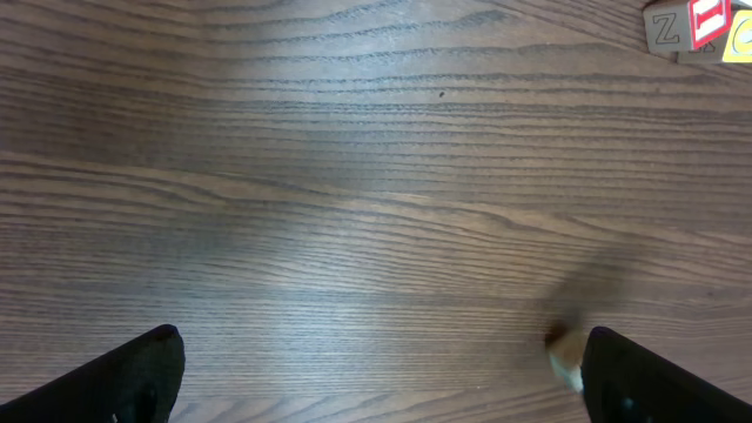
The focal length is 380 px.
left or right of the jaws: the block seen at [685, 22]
For the block seen at [685, 22], it's right.
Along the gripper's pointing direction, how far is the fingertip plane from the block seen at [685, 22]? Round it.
About 7 inches along the axis.
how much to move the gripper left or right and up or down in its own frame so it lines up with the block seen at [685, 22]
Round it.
It's 7 inches right and 3 inches up.
